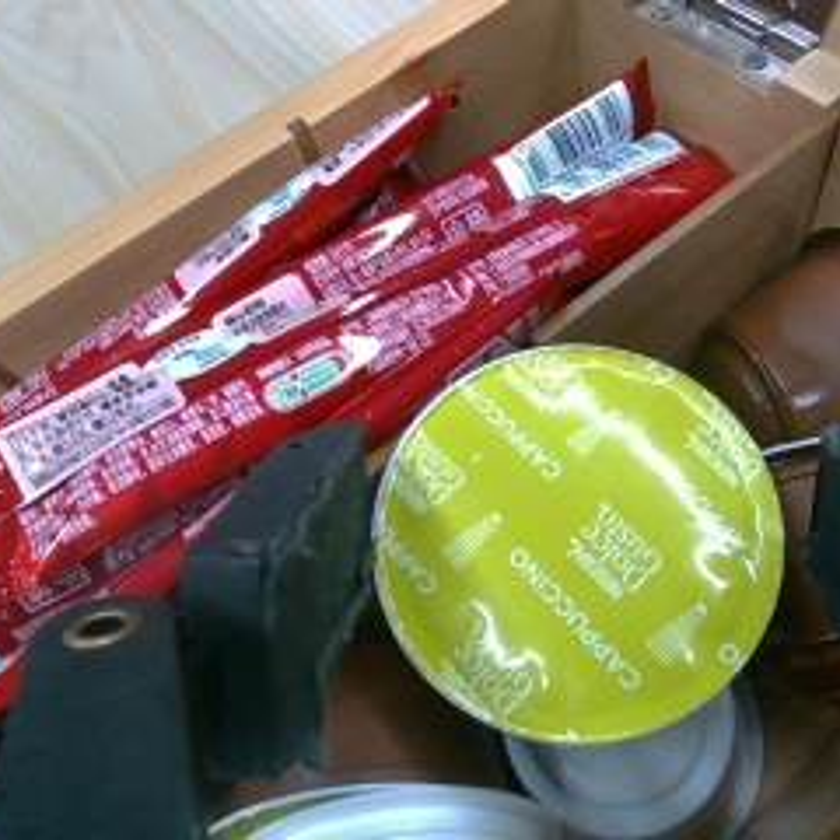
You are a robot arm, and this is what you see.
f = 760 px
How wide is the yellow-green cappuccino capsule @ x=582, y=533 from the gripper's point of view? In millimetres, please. 45 mm
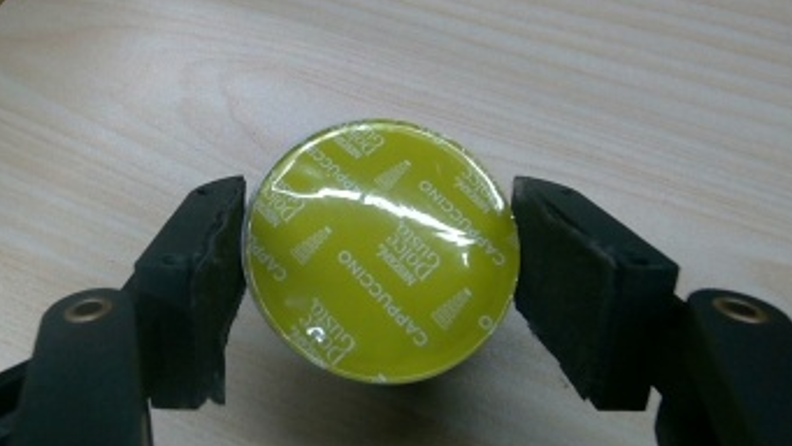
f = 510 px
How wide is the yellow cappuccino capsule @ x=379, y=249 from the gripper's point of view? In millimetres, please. 44 mm
